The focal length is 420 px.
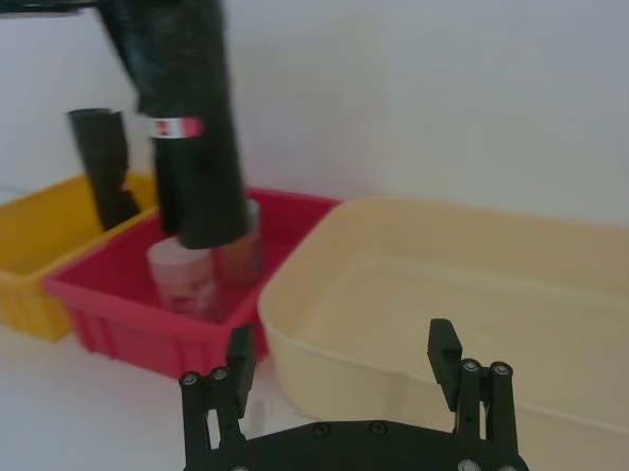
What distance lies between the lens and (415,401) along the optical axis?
0.226 metres

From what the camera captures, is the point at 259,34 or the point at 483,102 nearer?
the point at 483,102

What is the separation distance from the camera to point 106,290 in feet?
1.334

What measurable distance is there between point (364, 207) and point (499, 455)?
36.8cm

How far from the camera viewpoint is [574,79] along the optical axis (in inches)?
13.78

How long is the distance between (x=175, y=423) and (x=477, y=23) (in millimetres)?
407

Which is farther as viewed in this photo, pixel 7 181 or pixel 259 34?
pixel 7 181

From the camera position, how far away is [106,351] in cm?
35.1

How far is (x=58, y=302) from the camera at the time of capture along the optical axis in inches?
14.39

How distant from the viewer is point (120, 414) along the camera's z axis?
12.18 inches

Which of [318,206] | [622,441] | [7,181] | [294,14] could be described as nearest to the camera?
[622,441]

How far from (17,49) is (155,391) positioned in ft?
1.694

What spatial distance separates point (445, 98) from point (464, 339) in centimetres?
22.7

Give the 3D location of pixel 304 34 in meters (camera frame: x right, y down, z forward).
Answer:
(-0.010, -0.203, 0.424)

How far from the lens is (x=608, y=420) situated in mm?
278

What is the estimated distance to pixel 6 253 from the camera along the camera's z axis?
50.3cm

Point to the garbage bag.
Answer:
(193, 168)

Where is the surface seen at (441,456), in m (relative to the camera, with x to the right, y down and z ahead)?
(0.032, 0.055, 0.102)
